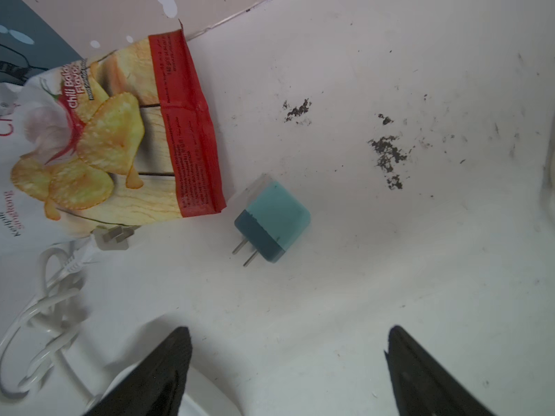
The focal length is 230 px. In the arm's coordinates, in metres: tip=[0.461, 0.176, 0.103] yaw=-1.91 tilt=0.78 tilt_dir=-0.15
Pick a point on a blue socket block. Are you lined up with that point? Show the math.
Blue socket block: at (273, 221)
Spot straight below the gripper: (309, 310)
Error right in the image ≈ -0.021 m
Error up in the image ≈ 0.059 m
Image right, in the arm's axes = (cos(yaw), sin(yaw)) = (cos(-1.91), sin(-1.91)) = (-0.333, -0.943)
Image up, in the arm's axes = (-sin(yaw), cos(yaw)) = (0.943, -0.333)
Move = error right × image right + error up × image up = -0.021 × (-0.333, -0.943) + 0.059 × (0.943, -0.333) = (0.063, 0.000) m
New position = tip + move = (0.461, 0.176) + (0.063, 0.000) = (0.524, 0.176) m
Length of the move = √(0.063² + 0.000²) = 0.063 m
Lined up (within 0.02 m)? 0.063 ≥ 0.02, so no
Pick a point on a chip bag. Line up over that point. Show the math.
Chip bag: at (87, 148)
Spot straight below the gripper: (309, 310)
Error right in the image ≈ -0.184 m
Error up in the image ≈ 0.125 m
Image right, in the arm's axes = (cos(yaw), sin(yaw)) = (cos(-1.91), sin(-1.91)) = (-0.333, -0.943)
Image up, in the arm's axes = (-sin(yaw), cos(yaw)) = (0.943, -0.333)
Move = error right × image right + error up × image up = -0.184 × (-0.333, -0.943) + 0.125 × (0.943, -0.333) = (0.179, 0.132) m
New position = tip + move = (0.461, 0.176) + (0.179, 0.132) = (0.640, 0.308) m
Length of the move = √(0.179² + 0.132²) = 0.222 m
Lined up before moving (within 0.02 m)? 0.222 ≥ 0.02, so no
